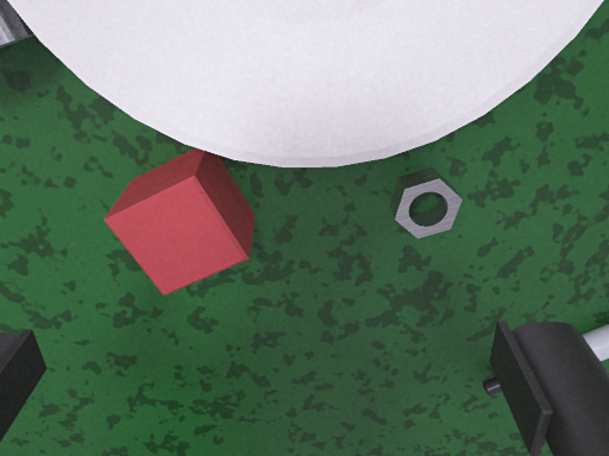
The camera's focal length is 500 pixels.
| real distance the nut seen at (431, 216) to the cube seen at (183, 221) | 0.082 meters. |
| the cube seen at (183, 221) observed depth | 0.139 meters. |
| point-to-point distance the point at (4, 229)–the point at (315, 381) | 0.132 meters. |
